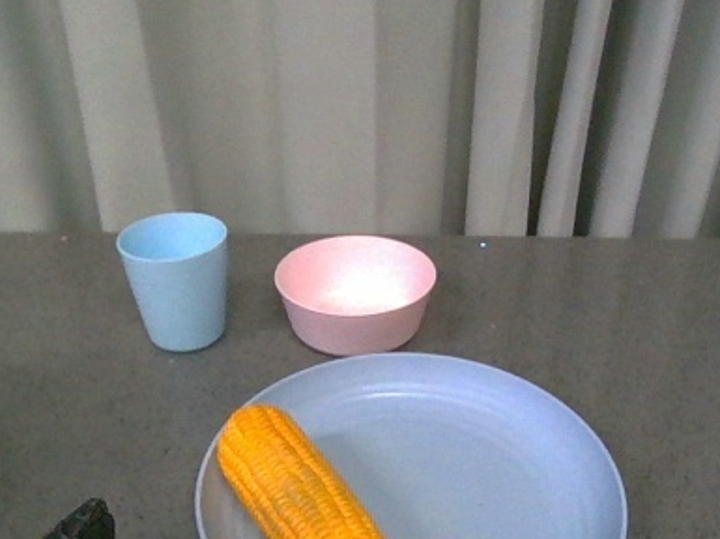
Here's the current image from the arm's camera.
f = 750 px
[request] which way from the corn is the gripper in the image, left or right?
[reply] right
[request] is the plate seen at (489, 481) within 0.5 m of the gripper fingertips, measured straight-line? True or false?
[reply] true
